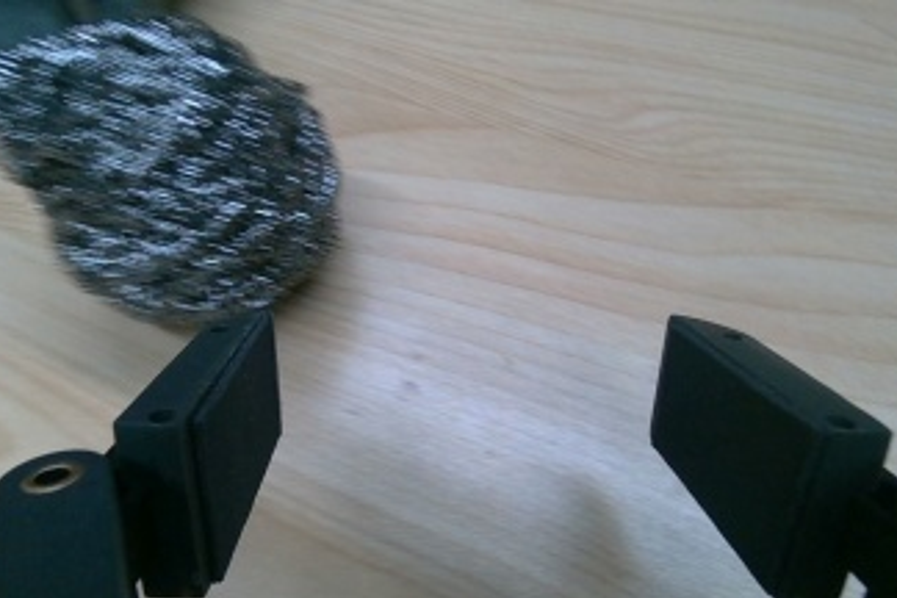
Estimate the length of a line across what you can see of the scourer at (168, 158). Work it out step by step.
True size ≈ 5.6 cm
Opposite edges: (53, 228), (292, 83)
Apparent size = √((292 - 53)² + (228 - 83)²) = 280 px
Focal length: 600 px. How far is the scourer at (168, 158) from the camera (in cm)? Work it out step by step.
Distance = focal length × true size / apparent size = 600 × 5.6 / 280 = 12.0 cm
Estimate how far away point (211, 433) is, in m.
0.071
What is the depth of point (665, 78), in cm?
18.9
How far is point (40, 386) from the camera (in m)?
0.139
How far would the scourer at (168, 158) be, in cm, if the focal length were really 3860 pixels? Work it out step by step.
Distance = focal length × true size / apparent size = 3860 × 5.6 / 280 = 77.2 cm
